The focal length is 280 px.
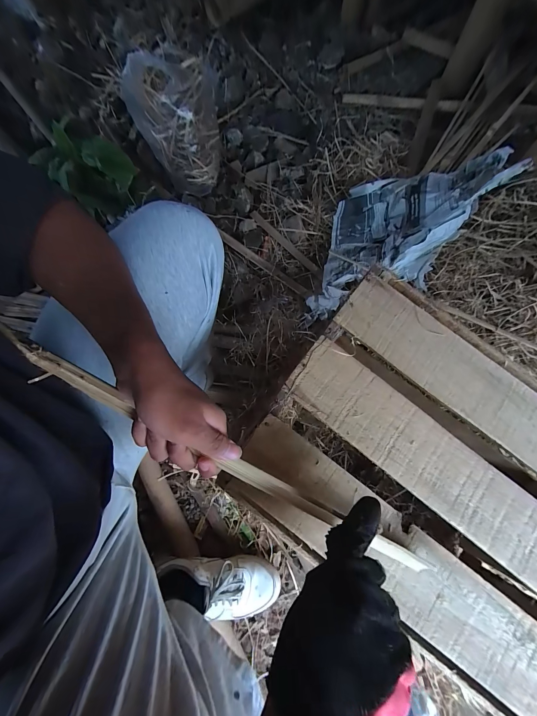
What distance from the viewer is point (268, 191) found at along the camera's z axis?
0.936m

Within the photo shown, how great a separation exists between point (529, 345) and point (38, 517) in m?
0.991

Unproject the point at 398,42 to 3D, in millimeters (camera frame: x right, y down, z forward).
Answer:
(491, -1190, 1057)

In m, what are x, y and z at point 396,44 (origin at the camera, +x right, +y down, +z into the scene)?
(0.485, -1.184, 1.059)

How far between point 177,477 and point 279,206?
0.881 metres

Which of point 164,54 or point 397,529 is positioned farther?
point 164,54

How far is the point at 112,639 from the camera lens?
0.313 m

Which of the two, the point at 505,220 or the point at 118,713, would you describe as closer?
the point at 118,713

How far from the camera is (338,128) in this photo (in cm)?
106.0

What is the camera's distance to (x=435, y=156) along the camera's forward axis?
912 millimetres

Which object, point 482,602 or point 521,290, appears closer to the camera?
point 482,602

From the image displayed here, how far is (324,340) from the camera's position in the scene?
368 mm

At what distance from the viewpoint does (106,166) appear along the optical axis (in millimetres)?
734

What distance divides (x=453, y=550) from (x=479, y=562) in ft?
0.108

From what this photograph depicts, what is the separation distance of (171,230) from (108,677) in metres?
0.487

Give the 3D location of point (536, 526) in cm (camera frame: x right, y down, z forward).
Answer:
(32.7, 20.5, 34.2)

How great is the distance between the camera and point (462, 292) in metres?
0.772

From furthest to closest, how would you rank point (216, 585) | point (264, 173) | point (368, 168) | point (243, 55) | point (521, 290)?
point (243, 55)
point (264, 173)
point (368, 168)
point (521, 290)
point (216, 585)

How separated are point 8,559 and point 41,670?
0.187 metres

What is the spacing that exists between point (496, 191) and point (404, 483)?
0.860 metres

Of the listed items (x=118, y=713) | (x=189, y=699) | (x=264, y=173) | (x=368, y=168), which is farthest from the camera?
(x=264, y=173)

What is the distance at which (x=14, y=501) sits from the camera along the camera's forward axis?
0.680ft

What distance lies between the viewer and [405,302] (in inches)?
15.31
